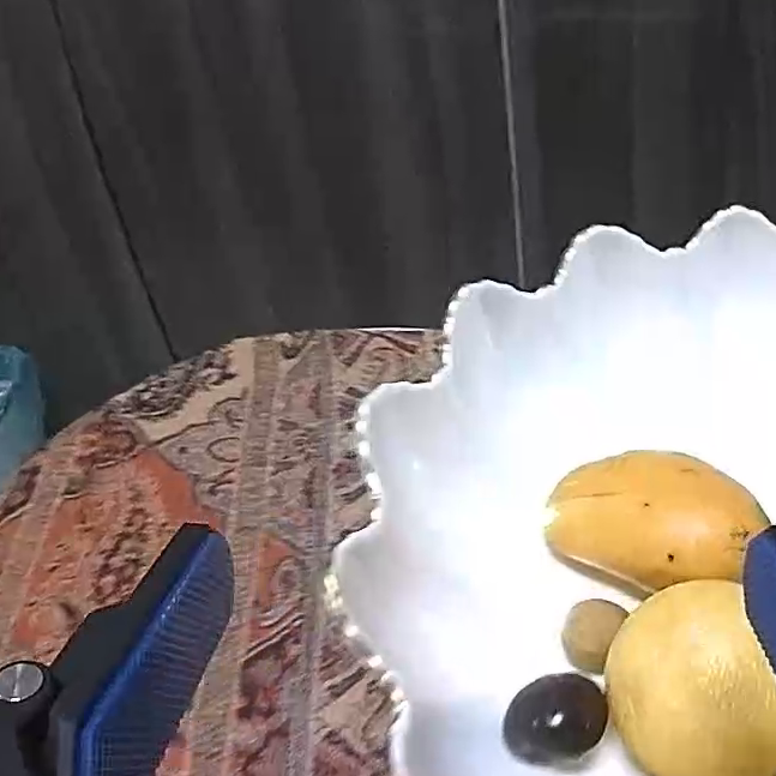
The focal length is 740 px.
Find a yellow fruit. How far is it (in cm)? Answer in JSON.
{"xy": [697, 689], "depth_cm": 15.9}
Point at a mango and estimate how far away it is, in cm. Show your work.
Position in the image: (651, 518)
Opposite edges: (628, 587), (681, 456)
Span in pixels = √((681 - 628)² + (587 - 456)²) = 141 px
Actual span ≈ 4.6 cm
Depth = focal length · actual span / span in pixels = 740 · 4.6 / 141 = 24.1 cm
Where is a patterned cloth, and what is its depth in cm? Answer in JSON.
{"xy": [256, 479], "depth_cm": 29.5}
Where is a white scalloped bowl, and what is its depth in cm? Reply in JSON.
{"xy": [737, 288], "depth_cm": 30.0}
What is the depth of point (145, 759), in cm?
7.3
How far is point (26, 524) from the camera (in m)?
0.275
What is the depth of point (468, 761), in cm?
16.6
